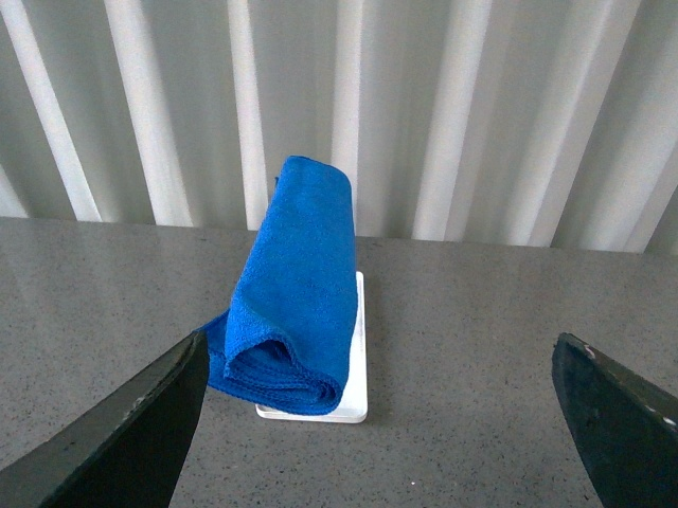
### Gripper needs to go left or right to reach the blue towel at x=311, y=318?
left

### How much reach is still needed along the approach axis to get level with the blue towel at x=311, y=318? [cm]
~16.6 cm

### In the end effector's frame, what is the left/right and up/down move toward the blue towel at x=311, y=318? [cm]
left by 2.8 cm and down by 11.9 cm

